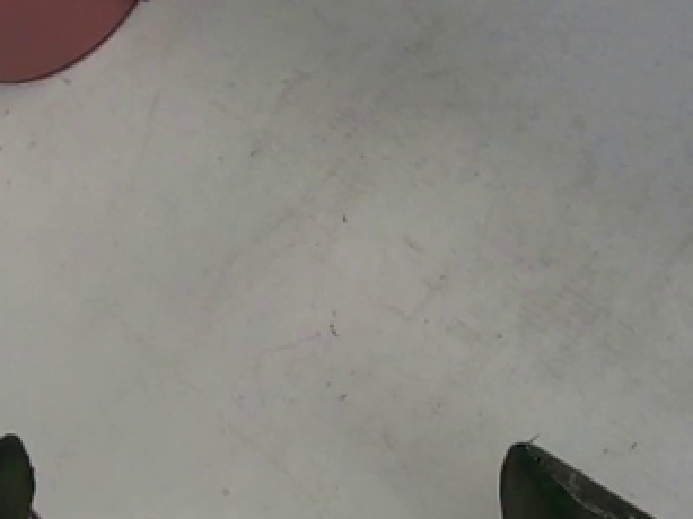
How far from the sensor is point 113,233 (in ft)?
1.523

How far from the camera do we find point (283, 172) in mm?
451

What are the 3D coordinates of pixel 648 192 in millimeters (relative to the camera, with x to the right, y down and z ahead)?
(130, -28, 392)

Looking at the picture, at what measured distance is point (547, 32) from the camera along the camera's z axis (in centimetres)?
44.6

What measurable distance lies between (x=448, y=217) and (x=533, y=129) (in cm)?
5.8

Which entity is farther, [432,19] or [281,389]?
[432,19]

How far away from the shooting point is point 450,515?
13.74 inches

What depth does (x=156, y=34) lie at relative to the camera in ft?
1.716

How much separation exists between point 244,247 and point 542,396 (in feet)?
0.534

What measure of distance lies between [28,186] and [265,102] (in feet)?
0.472

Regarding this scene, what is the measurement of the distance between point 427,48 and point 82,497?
0.278m

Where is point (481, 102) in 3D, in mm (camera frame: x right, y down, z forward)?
(64, -74, 438)

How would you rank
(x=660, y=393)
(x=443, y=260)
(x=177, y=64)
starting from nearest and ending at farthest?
(x=660, y=393), (x=443, y=260), (x=177, y=64)

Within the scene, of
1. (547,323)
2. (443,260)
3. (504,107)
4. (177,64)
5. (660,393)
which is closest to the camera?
(660,393)

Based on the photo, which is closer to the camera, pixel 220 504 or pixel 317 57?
pixel 220 504

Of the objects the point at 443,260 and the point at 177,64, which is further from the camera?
the point at 177,64

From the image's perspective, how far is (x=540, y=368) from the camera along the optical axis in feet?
1.208

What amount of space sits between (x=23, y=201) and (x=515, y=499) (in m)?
0.416

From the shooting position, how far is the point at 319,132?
45.7 cm

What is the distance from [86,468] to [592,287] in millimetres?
243

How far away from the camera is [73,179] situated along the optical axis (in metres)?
0.490

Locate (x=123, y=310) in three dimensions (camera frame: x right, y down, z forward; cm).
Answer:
(-11.3, 2.6, 44.1)

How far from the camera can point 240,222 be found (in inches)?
17.52
